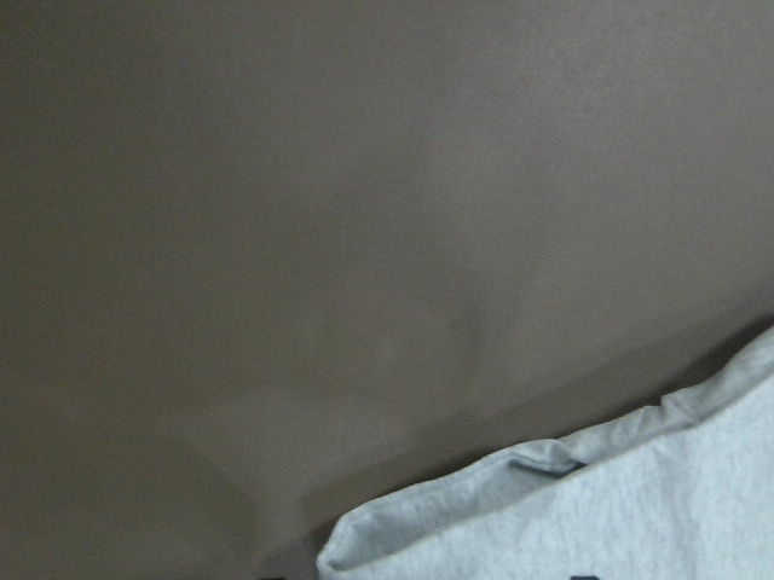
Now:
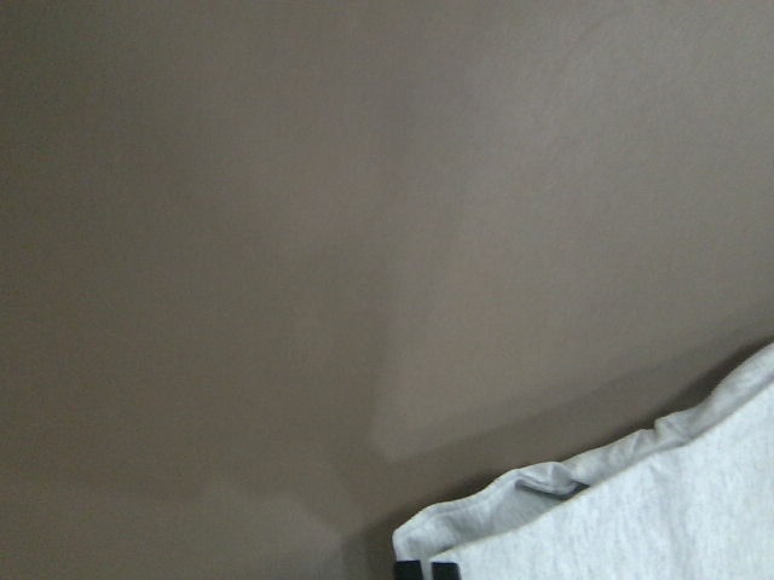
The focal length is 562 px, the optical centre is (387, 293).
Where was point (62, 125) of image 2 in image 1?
out of view
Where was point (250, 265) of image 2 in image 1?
[282, 96]
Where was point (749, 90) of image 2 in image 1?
out of view
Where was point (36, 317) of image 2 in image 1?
[43, 120]
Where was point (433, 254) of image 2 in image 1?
[478, 115]
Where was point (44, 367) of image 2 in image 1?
[48, 179]
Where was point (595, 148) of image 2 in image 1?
[659, 23]
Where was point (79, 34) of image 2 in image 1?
out of view
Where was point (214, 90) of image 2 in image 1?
out of view
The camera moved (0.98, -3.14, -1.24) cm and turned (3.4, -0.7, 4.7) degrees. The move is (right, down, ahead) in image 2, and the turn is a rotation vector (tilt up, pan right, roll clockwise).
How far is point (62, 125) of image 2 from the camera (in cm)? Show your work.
In image 1: out of view, so can't triangulate
Depth by eye ≈ 14.2 cm
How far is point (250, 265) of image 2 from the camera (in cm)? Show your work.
In image 1: (282, 96)
Lens distortion: small
With the camera's turn undone = (282, 96) rotated by (-3.4, 0.7, -4.7) degrees = (277, 142)
Shift in y = 142 − 265 = -123 px
Pixels from centre = 142 − 293 = -151 px
Depth = (focal length × move down − pixels from centre × move ahead) ÷ shift = (562 × (-3.14) − (-151) × (-1.24)) ÷ (-123) = (-1764.68 − 187.24) ÷ (-123) = -1951.92 ÷ (-123) = 15.9 cm
